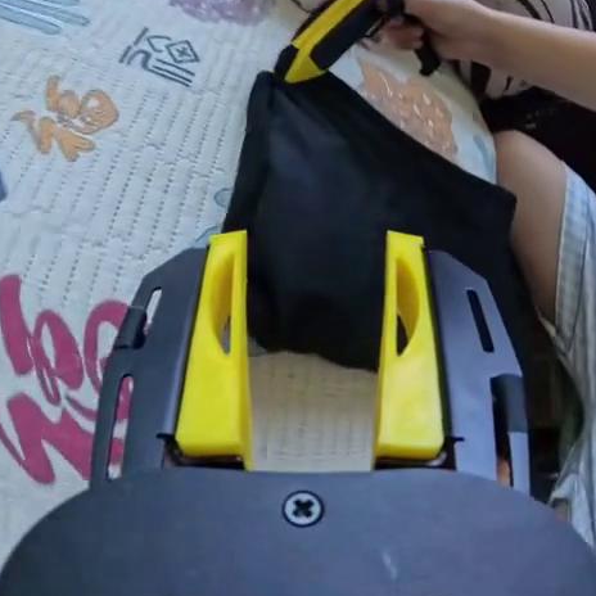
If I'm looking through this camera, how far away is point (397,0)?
22.3 centimetres
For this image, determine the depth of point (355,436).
28.7 centimetres
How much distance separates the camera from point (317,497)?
5.4 centimetres
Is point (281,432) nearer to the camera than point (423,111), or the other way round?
Point (281,432)
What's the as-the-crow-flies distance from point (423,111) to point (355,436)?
42.4 centimetres
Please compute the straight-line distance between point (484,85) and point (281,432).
63.5 centimetres
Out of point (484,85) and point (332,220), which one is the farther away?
Point (484,85)
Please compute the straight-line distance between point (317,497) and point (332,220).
24.9 centimetres
